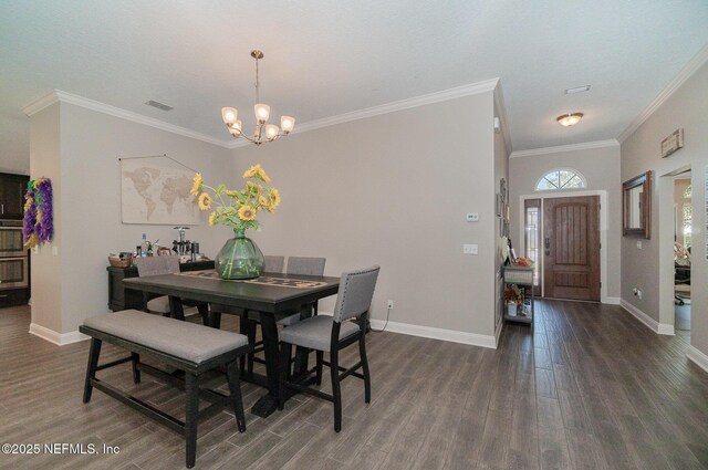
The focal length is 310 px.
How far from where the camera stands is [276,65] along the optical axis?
9.97 ft

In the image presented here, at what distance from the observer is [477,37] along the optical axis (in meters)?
2.62

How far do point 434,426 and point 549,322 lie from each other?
3.26m

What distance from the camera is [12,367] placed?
293cm

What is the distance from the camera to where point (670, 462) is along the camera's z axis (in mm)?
1687

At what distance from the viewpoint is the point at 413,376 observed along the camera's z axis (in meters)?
2.73

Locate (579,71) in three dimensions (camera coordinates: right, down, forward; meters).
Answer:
(2.27, -1.65, 3.15)

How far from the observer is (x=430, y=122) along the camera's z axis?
374 cm

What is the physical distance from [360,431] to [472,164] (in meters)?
2.85

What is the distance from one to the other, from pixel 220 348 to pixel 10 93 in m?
4.22

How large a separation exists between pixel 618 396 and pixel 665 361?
47.9 inches

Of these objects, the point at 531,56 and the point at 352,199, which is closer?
the point at 531,56

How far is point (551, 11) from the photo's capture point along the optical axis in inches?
91.0

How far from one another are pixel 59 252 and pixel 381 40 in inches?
166

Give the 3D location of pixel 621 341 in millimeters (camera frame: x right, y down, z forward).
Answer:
(3101, 1233, 3627)

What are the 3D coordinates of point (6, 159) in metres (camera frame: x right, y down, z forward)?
(-6.41, -1.39, 5.76)

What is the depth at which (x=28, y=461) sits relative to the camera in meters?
1.71

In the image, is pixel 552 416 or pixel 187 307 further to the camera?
pixel 187 307

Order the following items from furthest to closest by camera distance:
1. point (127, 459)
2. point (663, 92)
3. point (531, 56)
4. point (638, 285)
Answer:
point (638, 285) > point (663, 92) > point (531, 56) > point (127, 459)

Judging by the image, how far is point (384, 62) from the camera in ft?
9.81

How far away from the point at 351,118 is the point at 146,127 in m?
2.90

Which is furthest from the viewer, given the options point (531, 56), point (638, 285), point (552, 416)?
point (638, 285)

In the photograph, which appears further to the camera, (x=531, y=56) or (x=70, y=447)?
(x=531, y=56)
